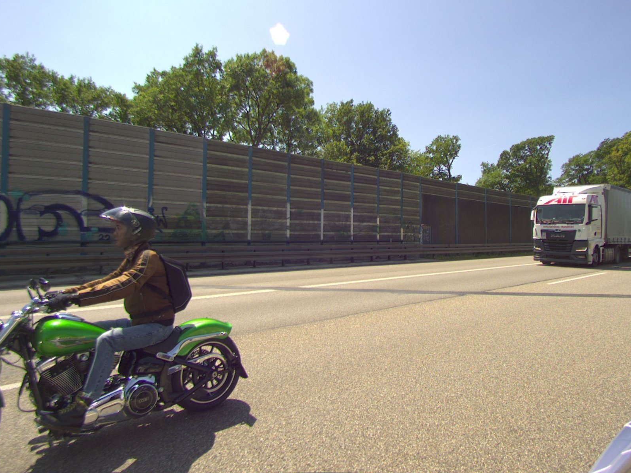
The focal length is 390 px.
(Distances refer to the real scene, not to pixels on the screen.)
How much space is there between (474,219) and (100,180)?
23492 mm

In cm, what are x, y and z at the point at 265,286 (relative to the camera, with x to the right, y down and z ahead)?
(-139, 133, 1091)

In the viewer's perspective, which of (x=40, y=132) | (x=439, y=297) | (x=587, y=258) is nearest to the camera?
(x=439, y=297)

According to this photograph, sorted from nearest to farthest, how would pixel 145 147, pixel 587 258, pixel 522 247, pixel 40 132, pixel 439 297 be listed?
pixel 439 297
pixel 40 132
pixel 145 147
pixel 587 258
pixel 522 247

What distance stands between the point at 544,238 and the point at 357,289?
13669 millimetres

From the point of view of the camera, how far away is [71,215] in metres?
12.6

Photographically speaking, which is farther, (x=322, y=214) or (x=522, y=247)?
(x=522, y=247)

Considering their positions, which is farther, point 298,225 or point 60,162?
point 298,225

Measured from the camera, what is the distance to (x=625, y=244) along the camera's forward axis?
22747mm

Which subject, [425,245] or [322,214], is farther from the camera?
[425,245]

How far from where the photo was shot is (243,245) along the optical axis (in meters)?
16.4

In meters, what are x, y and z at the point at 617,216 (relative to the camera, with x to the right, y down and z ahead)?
(15.69, -0.97, 19.99)

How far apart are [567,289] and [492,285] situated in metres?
1.92

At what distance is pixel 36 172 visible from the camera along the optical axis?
39.5 ft

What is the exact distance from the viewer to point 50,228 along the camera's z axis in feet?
40.1

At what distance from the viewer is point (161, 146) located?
1438 cm

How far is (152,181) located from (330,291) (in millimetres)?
8165

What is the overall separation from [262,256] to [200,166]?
413 centimetres

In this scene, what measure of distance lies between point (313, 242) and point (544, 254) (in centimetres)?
1155

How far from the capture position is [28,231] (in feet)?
39.1

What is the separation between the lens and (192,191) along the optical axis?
1505cm

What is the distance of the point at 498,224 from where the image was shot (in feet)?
97.7

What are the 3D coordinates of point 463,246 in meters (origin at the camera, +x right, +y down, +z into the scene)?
(10.22, 0.66, 26.71)
